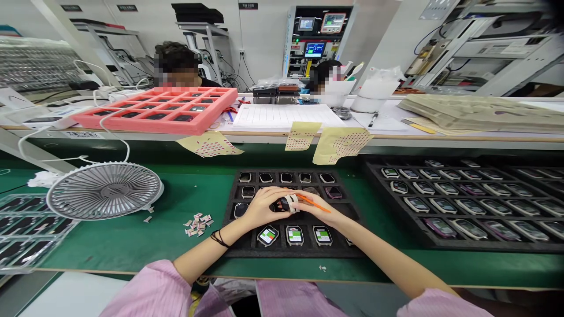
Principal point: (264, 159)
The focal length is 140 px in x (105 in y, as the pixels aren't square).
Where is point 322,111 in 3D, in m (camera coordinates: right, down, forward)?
(0.183, -0.199, 0.440)

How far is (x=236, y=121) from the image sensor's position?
381mm

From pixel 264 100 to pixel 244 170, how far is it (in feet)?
1.273

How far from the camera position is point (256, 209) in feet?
0.991

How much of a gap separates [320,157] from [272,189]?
0.690ft

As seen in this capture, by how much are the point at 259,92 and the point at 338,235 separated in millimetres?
600

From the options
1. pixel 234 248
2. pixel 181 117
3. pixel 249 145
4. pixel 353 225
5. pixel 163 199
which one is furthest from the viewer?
pixel 249 145

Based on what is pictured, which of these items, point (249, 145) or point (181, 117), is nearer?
point (181, 117)

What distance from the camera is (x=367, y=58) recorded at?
2.153 m

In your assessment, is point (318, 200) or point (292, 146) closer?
point (318, 200)

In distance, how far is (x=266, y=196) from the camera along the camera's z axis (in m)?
0.307

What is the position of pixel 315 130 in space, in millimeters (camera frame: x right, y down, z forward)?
(121, -90, 330)

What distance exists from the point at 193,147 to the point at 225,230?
0.988 ft

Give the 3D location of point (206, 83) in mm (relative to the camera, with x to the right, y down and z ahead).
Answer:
(-434, -767, 1060)

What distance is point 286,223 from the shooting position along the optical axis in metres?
0.354

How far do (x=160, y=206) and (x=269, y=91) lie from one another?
597 millimetres

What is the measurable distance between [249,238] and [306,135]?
1.155ft

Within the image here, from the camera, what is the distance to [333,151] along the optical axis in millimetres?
403

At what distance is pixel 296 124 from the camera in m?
0.313

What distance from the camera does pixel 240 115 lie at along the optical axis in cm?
41.7

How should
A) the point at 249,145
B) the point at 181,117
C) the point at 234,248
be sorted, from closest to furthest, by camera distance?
the point at 234,248 → the point at 181,117 → the point at 249,145

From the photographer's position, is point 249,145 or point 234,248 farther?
point 249,145

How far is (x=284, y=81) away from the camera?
46.0cm
